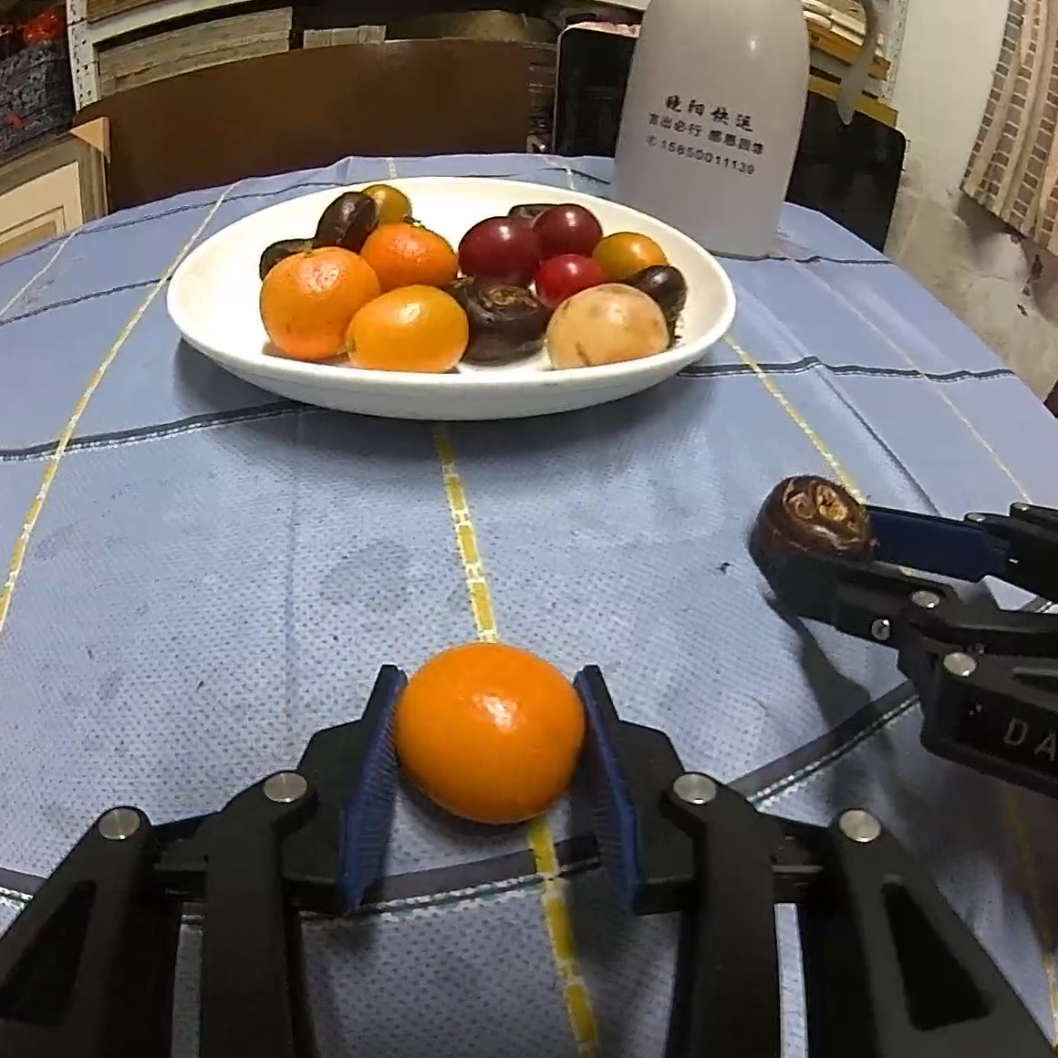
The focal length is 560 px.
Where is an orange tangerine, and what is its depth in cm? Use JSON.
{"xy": [489, 731], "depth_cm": 9.4}
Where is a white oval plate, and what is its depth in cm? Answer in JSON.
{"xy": [223, 304], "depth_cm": 22.1}
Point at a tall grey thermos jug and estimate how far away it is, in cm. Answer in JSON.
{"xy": [710, 99], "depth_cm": 26.4}
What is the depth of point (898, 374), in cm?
26.2
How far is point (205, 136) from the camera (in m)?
0.738
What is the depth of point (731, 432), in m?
0.205
